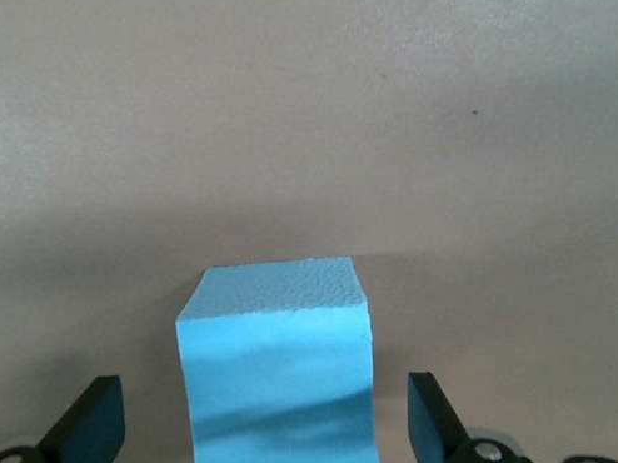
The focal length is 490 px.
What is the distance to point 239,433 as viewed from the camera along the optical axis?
0.142 meters

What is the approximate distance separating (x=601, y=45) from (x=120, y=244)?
0.675ft

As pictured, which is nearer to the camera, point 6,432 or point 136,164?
point 136,164

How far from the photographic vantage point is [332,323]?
0.137 metres

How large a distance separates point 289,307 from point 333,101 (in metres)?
0.087

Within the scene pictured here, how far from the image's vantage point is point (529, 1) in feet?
0.595

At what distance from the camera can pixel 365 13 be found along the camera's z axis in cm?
18.1

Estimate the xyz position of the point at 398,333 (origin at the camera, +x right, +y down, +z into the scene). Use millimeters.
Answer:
(38, 43, 208)

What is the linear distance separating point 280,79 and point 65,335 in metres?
0.139

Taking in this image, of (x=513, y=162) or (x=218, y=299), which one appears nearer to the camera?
(x=218, y=299)

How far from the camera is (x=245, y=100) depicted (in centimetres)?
18.6

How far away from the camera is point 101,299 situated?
0.200 meters

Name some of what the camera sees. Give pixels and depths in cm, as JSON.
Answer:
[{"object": "blue block", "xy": [279, 386], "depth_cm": 13.9}]

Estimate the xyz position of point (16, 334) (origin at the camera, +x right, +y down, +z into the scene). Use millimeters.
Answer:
(-123, 43, 202)

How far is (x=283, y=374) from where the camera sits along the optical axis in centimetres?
13.9

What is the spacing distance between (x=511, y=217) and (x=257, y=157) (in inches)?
4.17

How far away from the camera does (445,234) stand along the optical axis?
0.655ft

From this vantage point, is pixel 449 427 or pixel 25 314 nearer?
pixel 449 427
